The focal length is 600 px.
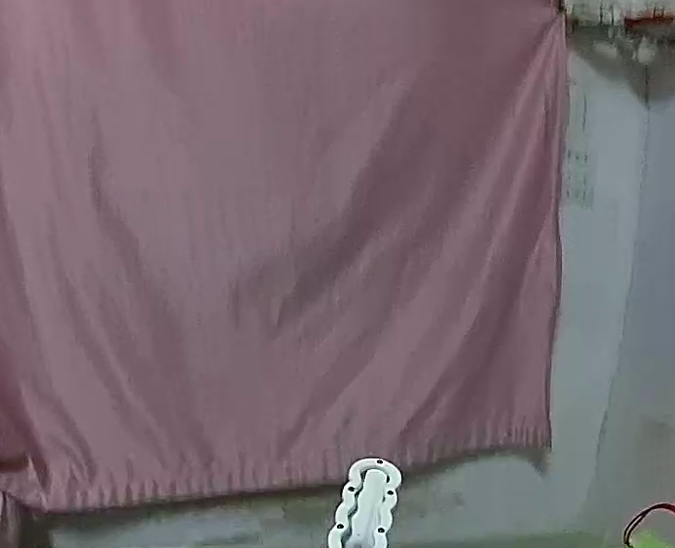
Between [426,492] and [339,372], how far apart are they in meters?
0.355

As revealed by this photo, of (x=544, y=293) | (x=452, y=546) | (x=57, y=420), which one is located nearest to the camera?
(x=452, y=546)

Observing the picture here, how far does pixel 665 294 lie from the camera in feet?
3.798

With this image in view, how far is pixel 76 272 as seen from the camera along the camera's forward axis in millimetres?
1063

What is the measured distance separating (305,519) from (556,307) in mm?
716

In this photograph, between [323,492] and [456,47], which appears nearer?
[456,47]

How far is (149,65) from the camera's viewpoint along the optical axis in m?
1.038

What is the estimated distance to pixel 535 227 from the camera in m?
1.195

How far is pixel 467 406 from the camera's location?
3.978 ft

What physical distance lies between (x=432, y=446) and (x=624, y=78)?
0.951 metres

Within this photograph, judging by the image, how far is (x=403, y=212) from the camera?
1159 millimetres

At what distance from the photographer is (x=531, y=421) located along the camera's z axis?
1243mm

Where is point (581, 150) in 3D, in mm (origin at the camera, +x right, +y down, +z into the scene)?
(522, -295, 1222)

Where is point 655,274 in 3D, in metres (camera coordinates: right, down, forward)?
(0.693, -0.034, 1.196)

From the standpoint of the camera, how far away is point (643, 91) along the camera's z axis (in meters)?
1.230

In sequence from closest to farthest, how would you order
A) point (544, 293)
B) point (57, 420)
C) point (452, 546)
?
point (452, 546), point (57, 420), point (544, 293)

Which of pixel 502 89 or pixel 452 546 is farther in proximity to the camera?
pixel 502 89

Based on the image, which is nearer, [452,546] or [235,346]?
[452,546]

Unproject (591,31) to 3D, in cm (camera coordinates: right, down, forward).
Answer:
(54.7, -57.6, 118.2)

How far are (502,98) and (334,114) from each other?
0.338 meters

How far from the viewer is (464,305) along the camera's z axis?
117.9 cm

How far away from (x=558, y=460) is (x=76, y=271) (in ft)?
3.776

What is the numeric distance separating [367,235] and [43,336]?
65.1 centimetres
